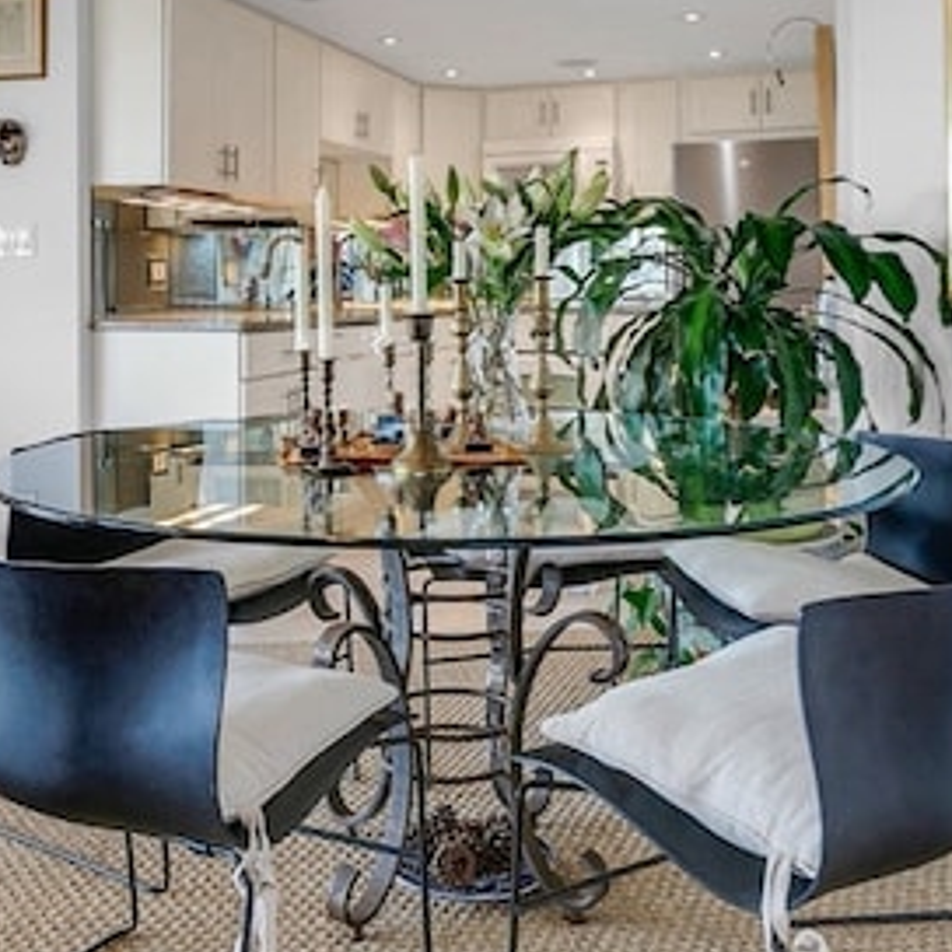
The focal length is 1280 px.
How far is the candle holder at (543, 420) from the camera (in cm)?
246.7
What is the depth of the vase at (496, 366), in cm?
241.8
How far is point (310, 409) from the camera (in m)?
2.273
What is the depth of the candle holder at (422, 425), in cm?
217.4
